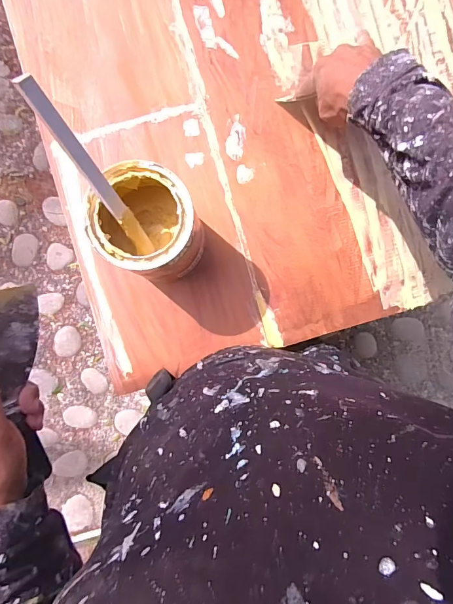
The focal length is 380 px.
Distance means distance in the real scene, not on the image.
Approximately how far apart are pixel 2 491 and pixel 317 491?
0.879 ft

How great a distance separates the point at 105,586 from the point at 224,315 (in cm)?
34.1

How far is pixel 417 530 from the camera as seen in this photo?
14.2 centimetres

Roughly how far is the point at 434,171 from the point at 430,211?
0.111 feet

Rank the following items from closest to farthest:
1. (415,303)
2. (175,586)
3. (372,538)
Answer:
(372,538) < (175,586) < (415,303)

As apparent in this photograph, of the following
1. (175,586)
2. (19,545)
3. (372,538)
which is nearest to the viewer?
(372,538)

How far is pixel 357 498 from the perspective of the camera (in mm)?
164

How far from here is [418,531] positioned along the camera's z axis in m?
0.142

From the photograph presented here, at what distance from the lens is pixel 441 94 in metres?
0.330

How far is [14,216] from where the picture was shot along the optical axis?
1563 millimetres

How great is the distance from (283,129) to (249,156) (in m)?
0.059

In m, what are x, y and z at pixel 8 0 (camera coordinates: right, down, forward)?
(-0.296, -0.413, 0.557)

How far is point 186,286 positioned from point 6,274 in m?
1.301

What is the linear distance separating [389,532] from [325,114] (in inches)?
16.50

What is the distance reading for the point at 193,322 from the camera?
0.508 m

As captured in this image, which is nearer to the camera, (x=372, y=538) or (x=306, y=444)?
(x=372, y=538)

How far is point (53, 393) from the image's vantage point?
1.479m

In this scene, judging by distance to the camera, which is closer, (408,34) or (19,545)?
(19,545)

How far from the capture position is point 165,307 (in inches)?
20.16

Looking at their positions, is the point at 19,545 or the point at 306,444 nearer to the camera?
the point at 306,444

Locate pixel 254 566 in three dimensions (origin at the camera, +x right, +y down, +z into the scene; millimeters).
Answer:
(13, 115, 160)

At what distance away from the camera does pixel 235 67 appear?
52.9cm

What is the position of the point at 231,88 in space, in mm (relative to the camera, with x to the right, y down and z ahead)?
(9, -292, 528)
